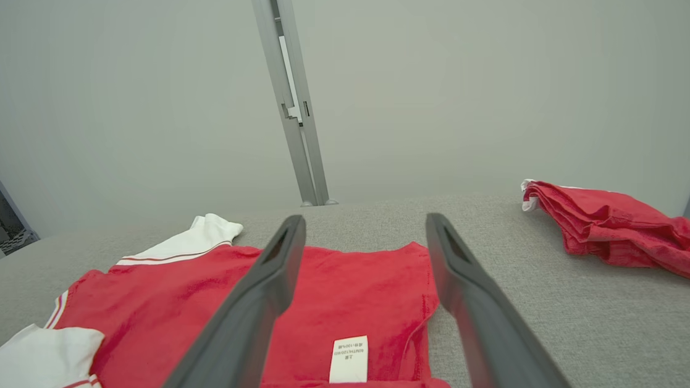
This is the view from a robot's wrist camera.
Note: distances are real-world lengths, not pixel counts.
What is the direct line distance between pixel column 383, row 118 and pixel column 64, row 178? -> About 97.4 cm.
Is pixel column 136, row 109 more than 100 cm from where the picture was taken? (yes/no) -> No.
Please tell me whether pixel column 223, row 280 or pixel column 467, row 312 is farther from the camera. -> Pixel column 223, row 280.
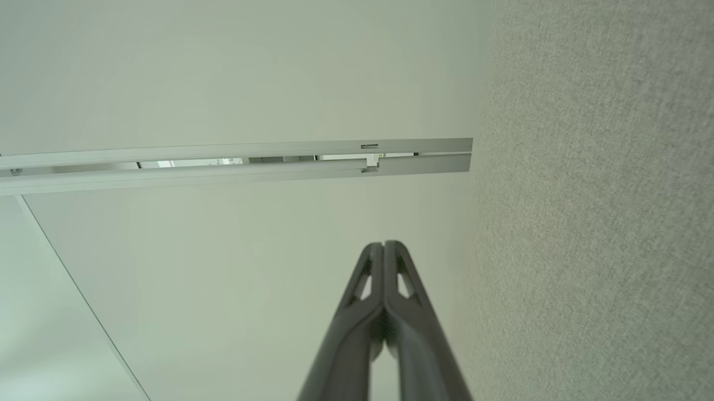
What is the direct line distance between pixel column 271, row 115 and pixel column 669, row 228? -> About 68.3 cm.
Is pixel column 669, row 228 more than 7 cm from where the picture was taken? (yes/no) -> Yes.
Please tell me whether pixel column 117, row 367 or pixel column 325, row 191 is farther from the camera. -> Pixel column 117, row 367.
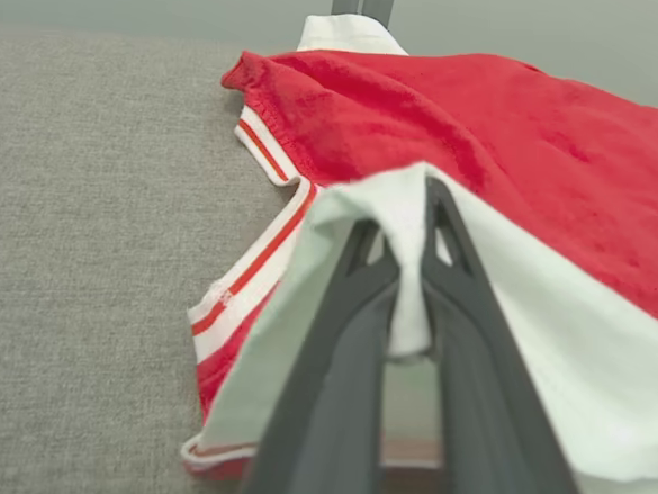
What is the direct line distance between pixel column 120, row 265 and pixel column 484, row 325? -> About 17.9 cm.
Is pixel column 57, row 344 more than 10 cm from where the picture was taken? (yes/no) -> Yes.
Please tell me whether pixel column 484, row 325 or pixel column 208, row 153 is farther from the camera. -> Pixel column 208, row 153.
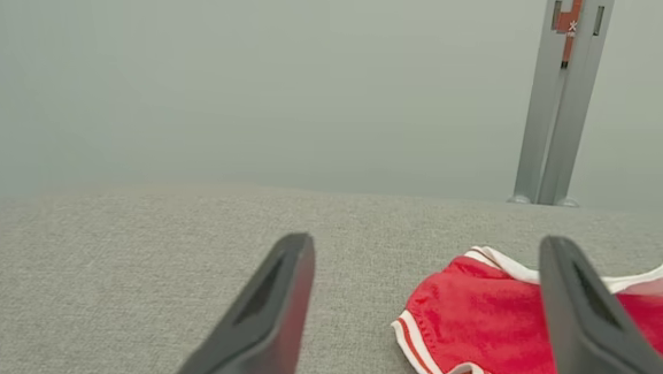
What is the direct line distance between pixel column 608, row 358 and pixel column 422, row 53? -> About 67.2 cm.
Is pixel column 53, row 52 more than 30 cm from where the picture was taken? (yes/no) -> Yes.
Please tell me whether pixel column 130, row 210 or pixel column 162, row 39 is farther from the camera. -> Pixel column 162, row 39.
